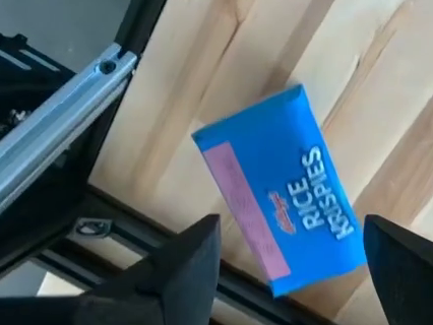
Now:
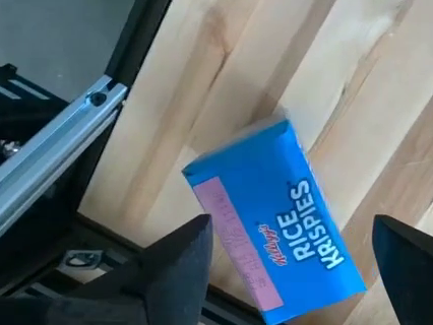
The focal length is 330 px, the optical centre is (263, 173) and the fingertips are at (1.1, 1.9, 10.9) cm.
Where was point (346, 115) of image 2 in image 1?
[361, 87]
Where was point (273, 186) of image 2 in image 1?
[284, 153]
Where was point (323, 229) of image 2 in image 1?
[334, 198]
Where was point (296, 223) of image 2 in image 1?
[306, 191]
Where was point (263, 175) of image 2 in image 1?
[275, 141]
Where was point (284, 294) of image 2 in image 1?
[291, 262]
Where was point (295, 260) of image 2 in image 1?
[304, 229]
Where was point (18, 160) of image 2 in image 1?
[26, 129]
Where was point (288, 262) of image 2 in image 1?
[296, 230]
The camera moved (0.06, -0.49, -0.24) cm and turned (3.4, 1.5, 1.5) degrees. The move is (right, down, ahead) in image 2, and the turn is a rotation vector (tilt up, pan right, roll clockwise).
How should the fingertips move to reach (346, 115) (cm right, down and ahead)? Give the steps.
In image 1: (361, 87)
Lens distortion: small
With the camera's turn undone = (361, 87) rotated by (-3.4, -1.5, -1.5) degrees = (348, 106)
Shift in y = 106 - 115 = -9 px, too small to triangulate
Estimated depth ~ 22.8 cm
Right of the camera = (x - centre x) * depth / focal length = (346 - 263) * 22.8 / 330 = 5.7 cm
Down from the camera = (y - centre y) * depth / focal length = (115 - 173) * 22.8 / 330 = -4.0 cm
From the fingertips = (right, down, depth) - fingertips = (5.7, -4.0, 22.8) - (1.1, 1.9, 10.9) = (4.6, -5.9, 11.9) cm
Between the fingers? no
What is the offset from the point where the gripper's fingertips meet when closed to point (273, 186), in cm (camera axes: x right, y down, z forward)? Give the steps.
In image 1: (284, 153)
Lens distortion: small
With the camera's turn undone = (284, 153) rotated by (-3.4, -1.5, -1.5) degrees = (275, 172)
Shift in y = 172 - 186 = -14 px
Pixels from centre = 172 - 173 = -1 px
Depth = (focal length * move down - pixels from centre * move ahead) / shift = (330 * (-0.49) - (-1) * (-0.24)) / (-14) = (-161.7 - 0.24) / (-14) = -161.94 / (-14) = 11.6 cm
Right of the camera = (x - centre x) * depth / focal length = (273 - 263) * 11.6 / 330 = 0.4 cm
Down from the camera = (y - centre y) * depth / focal length = (186 - 173) * 11.6 / 330 = 0.5 cm
From the fingertips = (right, down, depth) - fingertips = (0.4, 0.5, 11.6) - (1.1, 1.9, 10.9) = (-0.7, -1.4, 0.7) cm
Between the fingers? maybe
